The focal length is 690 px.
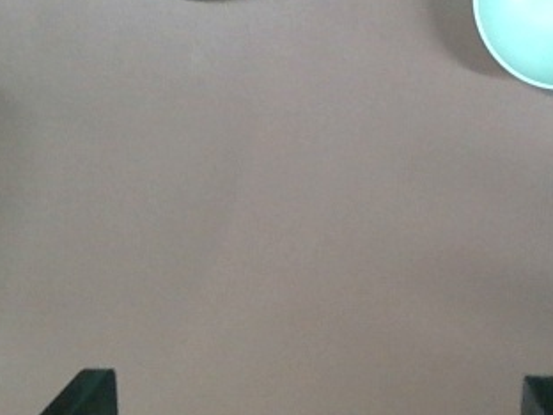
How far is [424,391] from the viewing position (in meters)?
0.605

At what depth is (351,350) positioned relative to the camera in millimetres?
605

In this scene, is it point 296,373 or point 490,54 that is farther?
point 296,373

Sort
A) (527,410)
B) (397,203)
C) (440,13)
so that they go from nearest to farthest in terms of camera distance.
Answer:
1. (527,410)
2. (440,13)
3. (397,203)

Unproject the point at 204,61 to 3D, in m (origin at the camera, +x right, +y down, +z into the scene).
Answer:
(-0.058, -0.119, 0.564)

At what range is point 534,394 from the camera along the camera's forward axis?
137 millimetres

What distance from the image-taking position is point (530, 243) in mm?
561

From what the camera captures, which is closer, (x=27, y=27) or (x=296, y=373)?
(x=27, y=27)

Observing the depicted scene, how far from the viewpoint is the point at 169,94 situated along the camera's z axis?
57.5 cm

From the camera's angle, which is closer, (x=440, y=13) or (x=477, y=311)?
(x=440, y=13)

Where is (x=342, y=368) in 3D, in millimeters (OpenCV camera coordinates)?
(59, 140, 611)

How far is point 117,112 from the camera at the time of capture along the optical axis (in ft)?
1.919

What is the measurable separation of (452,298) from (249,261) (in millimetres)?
177

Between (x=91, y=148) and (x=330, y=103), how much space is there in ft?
0.671

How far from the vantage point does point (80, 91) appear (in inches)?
23.04

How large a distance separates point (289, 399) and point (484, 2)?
14.85 inches

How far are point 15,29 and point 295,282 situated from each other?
31.2 centimetres

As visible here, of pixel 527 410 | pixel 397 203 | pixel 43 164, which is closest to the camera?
pixel 527 410

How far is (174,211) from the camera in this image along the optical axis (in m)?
0.598

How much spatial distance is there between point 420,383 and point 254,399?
148 millimetres

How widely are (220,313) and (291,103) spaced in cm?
19.3

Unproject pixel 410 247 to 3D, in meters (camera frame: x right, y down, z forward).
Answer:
(0.113, 0.034, 0.576)

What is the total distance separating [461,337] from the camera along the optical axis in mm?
589
